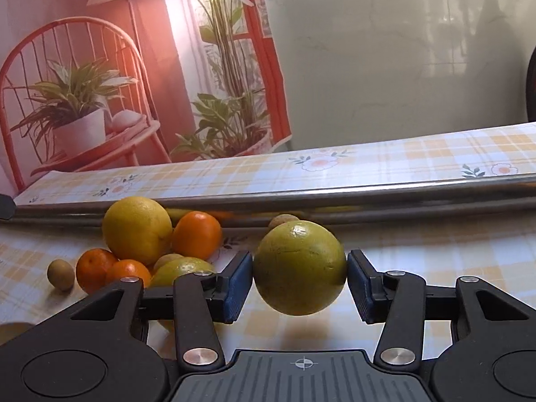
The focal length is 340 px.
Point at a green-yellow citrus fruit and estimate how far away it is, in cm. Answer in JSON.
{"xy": [300, 268], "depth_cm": 12.3}
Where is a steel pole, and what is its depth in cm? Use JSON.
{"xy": [361, 196], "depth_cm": 23.2}
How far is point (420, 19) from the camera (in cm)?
109.8
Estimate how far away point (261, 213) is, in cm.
25.1
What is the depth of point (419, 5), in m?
1.072
